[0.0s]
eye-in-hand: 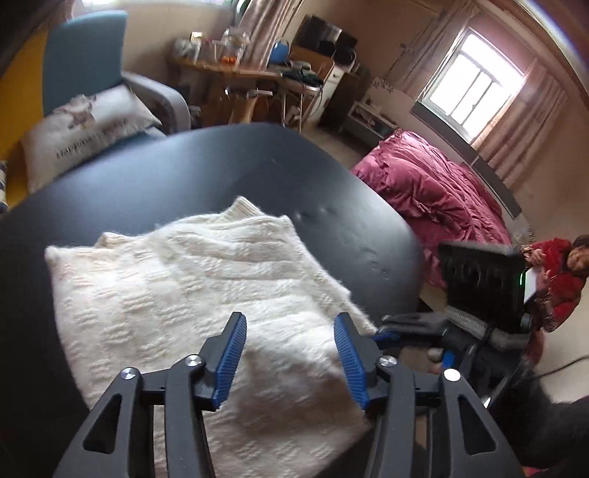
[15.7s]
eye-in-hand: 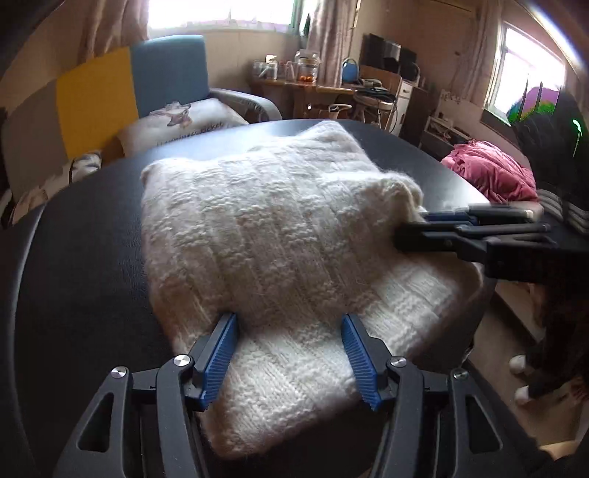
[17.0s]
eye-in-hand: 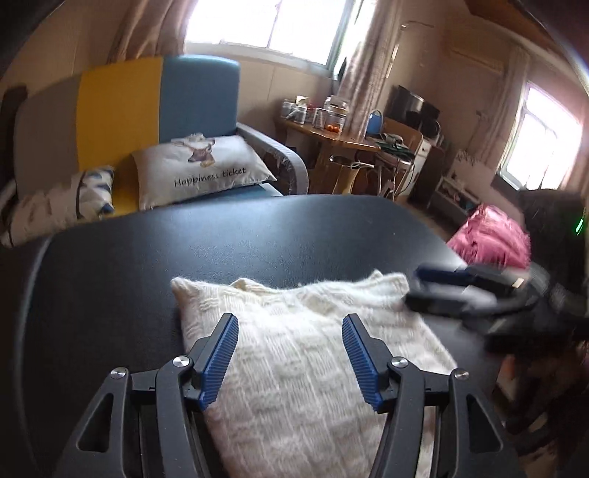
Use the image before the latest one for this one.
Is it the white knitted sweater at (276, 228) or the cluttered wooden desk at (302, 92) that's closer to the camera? white knitted sweater
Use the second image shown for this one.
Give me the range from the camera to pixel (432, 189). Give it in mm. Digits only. 334
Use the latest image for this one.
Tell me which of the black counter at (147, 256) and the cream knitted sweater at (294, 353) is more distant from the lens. black counter
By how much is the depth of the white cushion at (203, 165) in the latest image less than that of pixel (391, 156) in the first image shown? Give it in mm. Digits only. 141
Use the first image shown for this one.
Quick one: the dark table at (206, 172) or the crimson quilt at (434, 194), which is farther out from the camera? crimson quilt
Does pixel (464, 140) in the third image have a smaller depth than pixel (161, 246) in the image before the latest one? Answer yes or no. no
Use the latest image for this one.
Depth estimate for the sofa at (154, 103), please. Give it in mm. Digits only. 638
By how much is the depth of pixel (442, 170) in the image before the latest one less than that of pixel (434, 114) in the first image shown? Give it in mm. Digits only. 1317
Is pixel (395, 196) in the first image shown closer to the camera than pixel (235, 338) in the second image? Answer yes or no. no
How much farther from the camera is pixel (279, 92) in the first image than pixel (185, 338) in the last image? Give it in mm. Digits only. 1148
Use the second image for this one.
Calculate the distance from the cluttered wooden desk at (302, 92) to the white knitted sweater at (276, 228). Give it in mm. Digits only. 1188
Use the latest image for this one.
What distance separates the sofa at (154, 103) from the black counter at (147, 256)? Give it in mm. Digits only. 799
